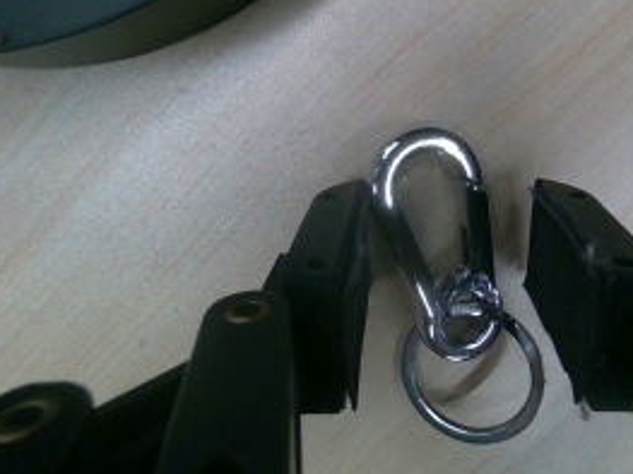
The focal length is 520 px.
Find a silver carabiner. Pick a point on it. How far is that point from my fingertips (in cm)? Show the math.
Where the fingertips would meet: pixel (447, 220), depth ~ 11.2 cm
Silver carabiner: pixel (465, 297), depth ~ 9.3 cm
Forward = object depth - fingertip depth = 9.3 - 11.2 = -1.9 cm
Right of the fingertips ~ 0.2 cm
Down from the fingertips ~ 1.3 cm
Distance = sqrt(forward**2 + right**2 + down**2) = sqrt((-1.9)**2 + 0.2**2 + 1.3**2) = 2.3 cm
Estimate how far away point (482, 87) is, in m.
0.10
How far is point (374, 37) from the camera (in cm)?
10.2
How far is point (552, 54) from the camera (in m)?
0.10
